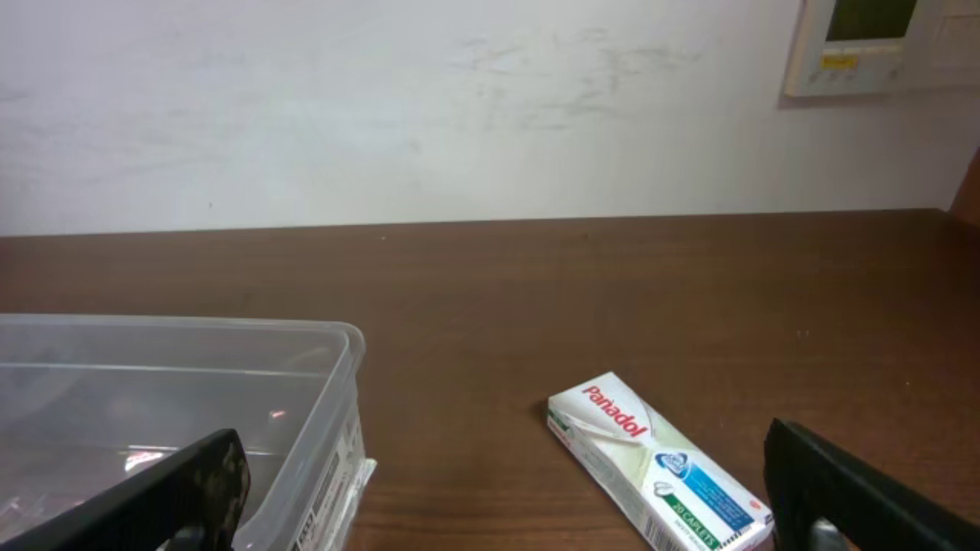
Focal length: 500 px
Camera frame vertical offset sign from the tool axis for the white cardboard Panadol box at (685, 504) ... down
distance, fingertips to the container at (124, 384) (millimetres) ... 291
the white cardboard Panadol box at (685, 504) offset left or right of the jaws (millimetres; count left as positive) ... -96
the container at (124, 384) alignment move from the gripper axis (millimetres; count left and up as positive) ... [214, -109]
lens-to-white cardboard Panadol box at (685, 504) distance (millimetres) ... 238
